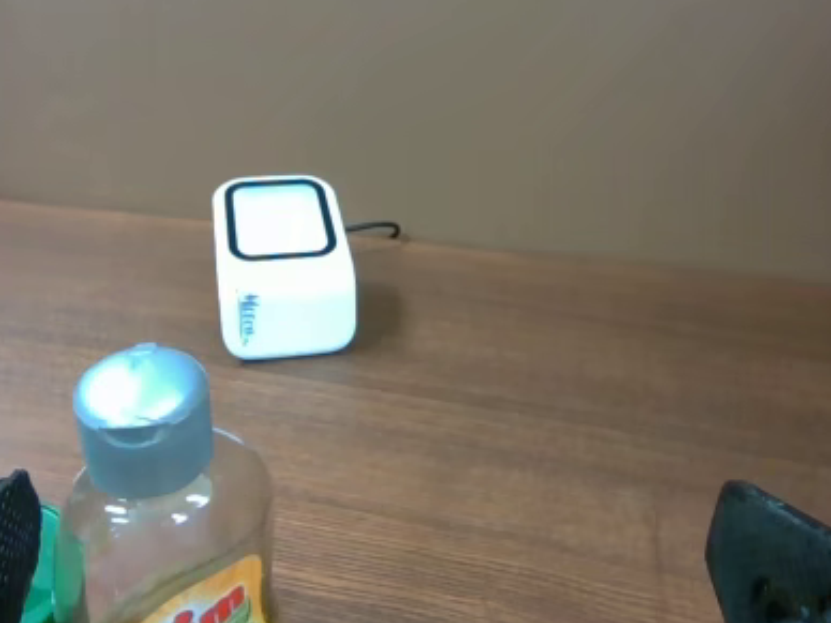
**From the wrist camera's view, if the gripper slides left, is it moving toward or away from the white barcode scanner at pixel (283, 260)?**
Toward.

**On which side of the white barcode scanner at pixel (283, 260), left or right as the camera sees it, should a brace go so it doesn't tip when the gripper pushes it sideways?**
Left.

